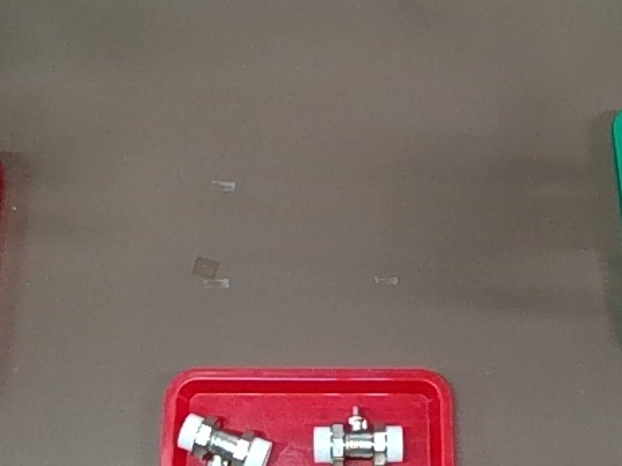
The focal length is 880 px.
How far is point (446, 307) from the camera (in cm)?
109.7
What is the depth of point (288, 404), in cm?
105.1
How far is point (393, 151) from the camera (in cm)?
116.6
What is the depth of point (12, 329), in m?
1.09
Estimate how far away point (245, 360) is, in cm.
107.1
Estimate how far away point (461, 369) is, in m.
1.07
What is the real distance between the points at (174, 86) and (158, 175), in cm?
13.1
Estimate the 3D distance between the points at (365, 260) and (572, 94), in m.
0.37
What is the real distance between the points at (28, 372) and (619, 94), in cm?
84.8
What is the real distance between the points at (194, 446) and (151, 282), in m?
0.22
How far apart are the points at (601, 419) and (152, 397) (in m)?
0.54
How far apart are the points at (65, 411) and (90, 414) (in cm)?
3.3
